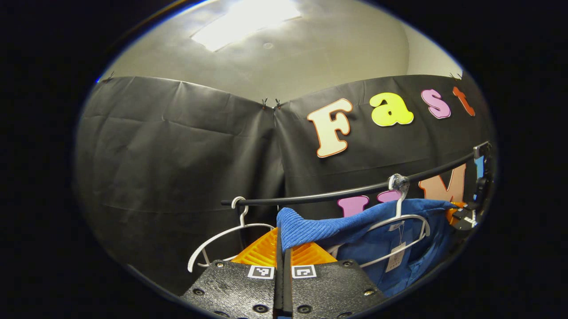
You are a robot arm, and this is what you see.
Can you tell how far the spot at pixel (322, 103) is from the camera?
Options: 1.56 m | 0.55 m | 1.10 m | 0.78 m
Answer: 0.78 m
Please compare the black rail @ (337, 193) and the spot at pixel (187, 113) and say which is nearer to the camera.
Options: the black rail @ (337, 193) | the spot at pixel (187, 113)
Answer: the black rail @ (337, 193)
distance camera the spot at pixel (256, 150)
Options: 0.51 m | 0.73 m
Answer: 0.73 m
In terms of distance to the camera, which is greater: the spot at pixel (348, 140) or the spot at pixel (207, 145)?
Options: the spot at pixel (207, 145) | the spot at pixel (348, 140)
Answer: the spot at pixel (348, 140)
